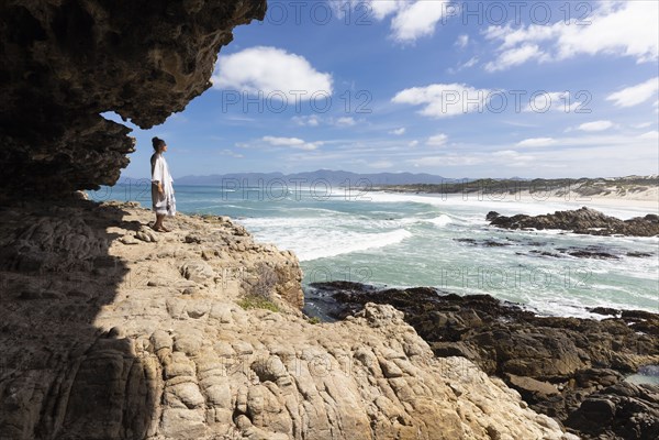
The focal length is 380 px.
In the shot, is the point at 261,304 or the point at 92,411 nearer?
the point at 92,411

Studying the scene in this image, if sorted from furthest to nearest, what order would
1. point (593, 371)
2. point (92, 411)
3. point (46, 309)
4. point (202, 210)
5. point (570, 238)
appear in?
point (202, 210) → point (570, 238) → point (593, 371) → point (46, 309) → point (92, 411)

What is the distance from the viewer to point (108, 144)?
10.9m

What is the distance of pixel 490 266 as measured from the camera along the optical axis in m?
21.5

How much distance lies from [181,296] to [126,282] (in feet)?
3.55

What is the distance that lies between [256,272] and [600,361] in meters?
9.49

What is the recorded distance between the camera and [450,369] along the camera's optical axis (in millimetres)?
6141

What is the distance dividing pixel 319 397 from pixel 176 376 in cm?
149

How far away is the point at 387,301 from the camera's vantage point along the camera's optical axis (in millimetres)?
14734

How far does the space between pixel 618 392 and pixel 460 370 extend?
4199 mm

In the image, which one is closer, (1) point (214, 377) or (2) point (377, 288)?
(1) point (214, 377)

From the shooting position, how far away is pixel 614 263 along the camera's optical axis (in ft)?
75.9

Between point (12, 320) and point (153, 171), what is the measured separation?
5.08 metres

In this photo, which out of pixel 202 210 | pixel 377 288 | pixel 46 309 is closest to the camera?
pixel 46 309

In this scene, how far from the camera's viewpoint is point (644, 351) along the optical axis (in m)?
11.3

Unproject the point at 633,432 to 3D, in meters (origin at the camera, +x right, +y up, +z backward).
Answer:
(5.39, -3.77, -6.71)

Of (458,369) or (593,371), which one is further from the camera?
(593,371)

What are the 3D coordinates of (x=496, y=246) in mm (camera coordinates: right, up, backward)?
(12521, -2012, -28266)

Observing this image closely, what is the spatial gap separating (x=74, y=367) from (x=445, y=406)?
3.95 meters

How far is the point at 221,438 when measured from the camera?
3484 millimetres

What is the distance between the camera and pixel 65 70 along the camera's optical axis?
6.15 metres

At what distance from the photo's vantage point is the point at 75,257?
644 cm

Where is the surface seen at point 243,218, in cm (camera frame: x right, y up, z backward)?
(-905, 17, -3969)
